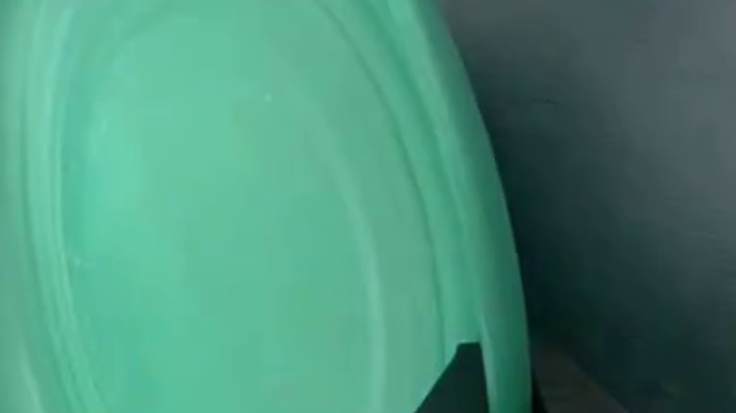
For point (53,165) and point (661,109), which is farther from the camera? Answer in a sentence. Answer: Point (53,165) is further.
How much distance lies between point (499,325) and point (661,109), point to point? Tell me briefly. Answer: Estimated: 3.2 in.
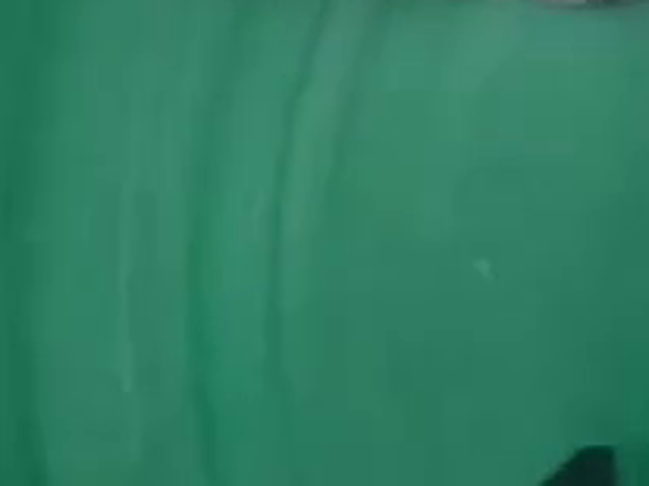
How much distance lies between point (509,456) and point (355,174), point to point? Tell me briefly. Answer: Estimated: 1.3 in.
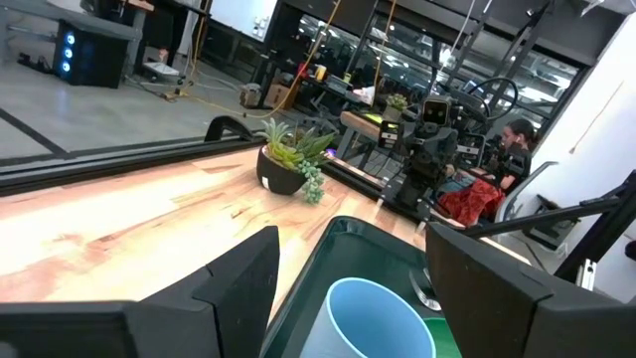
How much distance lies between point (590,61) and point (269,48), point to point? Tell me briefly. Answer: Estimated: 168.5 in.
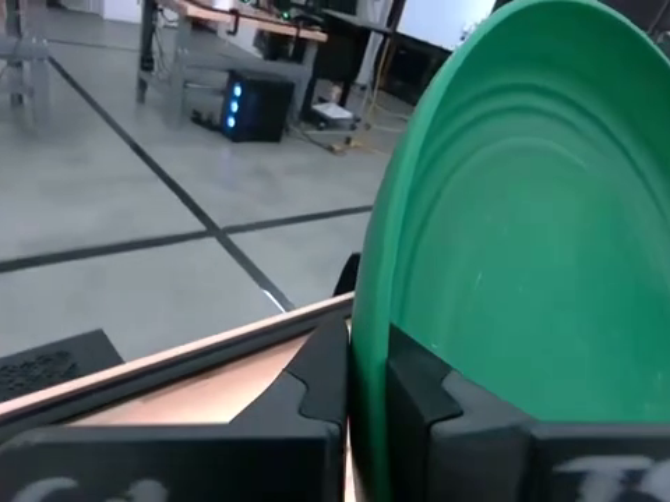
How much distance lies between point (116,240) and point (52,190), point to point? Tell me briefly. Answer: Estimated: 21.1 in.
